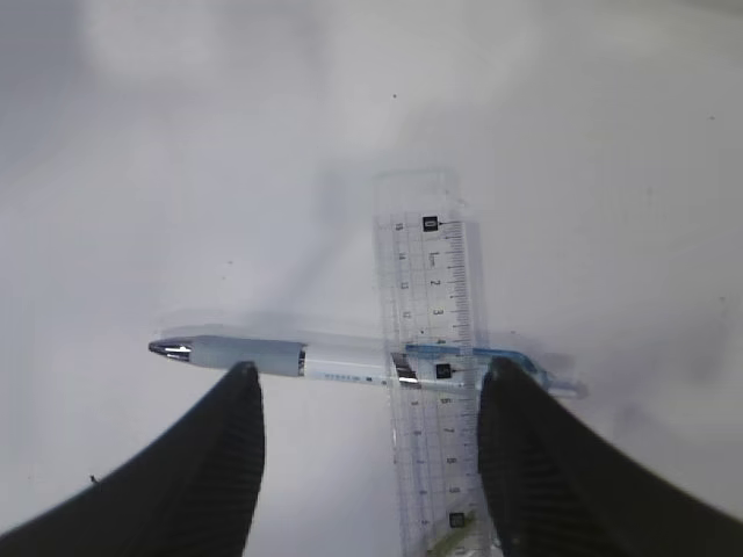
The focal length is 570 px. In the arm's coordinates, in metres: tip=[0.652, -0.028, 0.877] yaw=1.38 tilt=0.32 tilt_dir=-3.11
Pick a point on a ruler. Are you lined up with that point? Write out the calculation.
Ruler: at (422, 231)
Where the gripper would land: (380, 300)
Error right in the image: about 0.014 m
Error up in the image: about 0.025 m
Image right, in the arm's axes = (cos(yaw), sin(yaw)) = (cos(1.38), sin(1.38)) = (0.190, 0.982)
Image up, in the arm's axes = (-sin(yaw), cos(yaw)) = (-0.982, 0.190)
Move = error right * image right + error up * image up = 0.014 * (0.190, 0.982) + 0.025 * (-0.982, 0.190) = (-0.022, 0.018) m
Target = tip + move = (0.652, -0.028) + (-0.022, 0.018) = (0.630, -0.010) m
Length of the move = sqrt((-0.022)^2 + 0.018^2) = 0.028 m
Lined up (within 0.02 m)? 0.028 >= 0.02, so no
